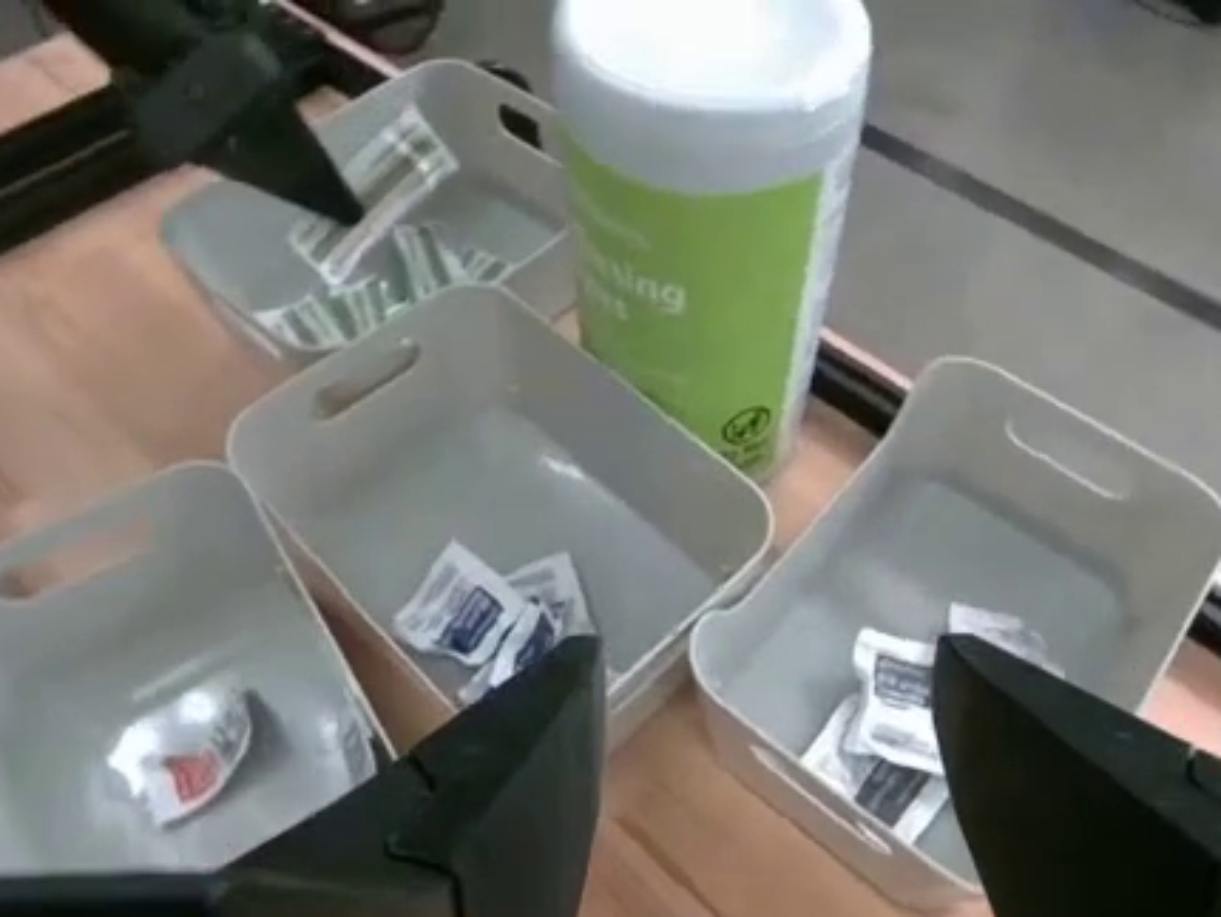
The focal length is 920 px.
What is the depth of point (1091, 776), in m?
0.071
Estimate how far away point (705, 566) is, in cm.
42.2
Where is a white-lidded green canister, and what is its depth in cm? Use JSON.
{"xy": [708, 86], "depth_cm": 27.8}
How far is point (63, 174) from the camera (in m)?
0.551
